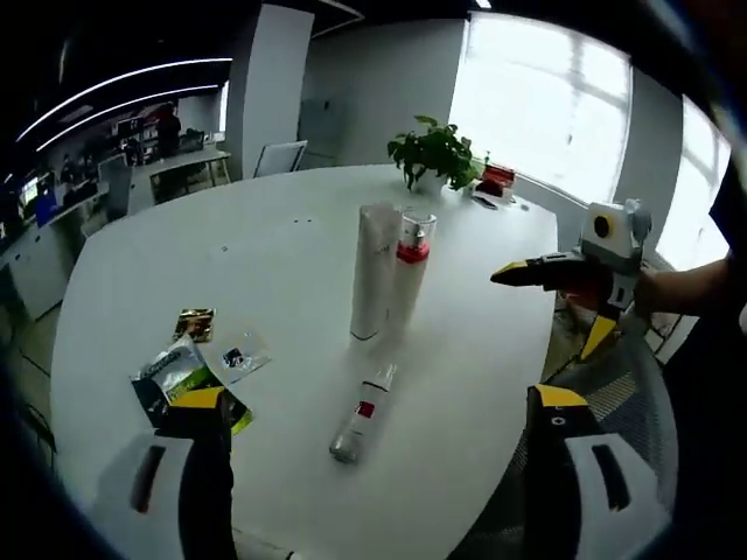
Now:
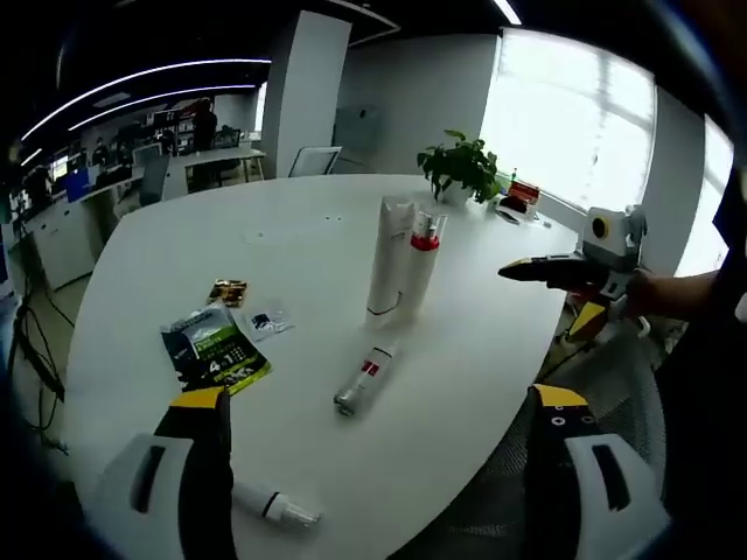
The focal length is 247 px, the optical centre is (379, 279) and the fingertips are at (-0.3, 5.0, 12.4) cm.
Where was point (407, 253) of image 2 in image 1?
[393, 267]
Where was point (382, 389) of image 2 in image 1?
[379, 429]
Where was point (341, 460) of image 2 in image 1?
[347, 512]
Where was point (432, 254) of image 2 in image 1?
[421, 265]
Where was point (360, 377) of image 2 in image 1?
[353, 419]
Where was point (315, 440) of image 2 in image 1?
[316, 495]
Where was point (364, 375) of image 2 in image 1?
[359, 418]
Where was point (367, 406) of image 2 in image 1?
[365, 451]
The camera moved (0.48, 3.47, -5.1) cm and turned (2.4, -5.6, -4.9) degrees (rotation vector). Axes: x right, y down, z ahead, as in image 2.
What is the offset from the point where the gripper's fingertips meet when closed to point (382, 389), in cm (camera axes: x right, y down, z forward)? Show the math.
Same point in image 1: (379, 429)
Lens distortion: too large to triangulate
Depth by eye ≈ 26.7 cm
Right of the camera ≈ 0.4 cm
Down from the camera ≈ 12.8 cm
Offset = (right, down, depth) − fingertips = (0.4, 12.8, 26.7) − (-0.3, 5.0, 12.4) = (0.7, 7.8, 14.3) cm
Is that point where the fingertips would close? no
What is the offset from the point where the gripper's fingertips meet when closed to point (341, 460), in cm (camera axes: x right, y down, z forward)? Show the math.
Same point in image 1: (347, 512)
Lens distortion: too large to triangulate
Depth by eye ≈ 18.7 cm
Right of the camera ≈ -3.6 cm
Down from the camera ≈ 17.3 cm
Offset = (right, down, depth) − fingertips = (-3.6, 17.3, 18.7) − (-0.3, 5.0, 12.4) = (-3.3, 12.3, 6.3) cm
Is that point where the fingertips would close? no
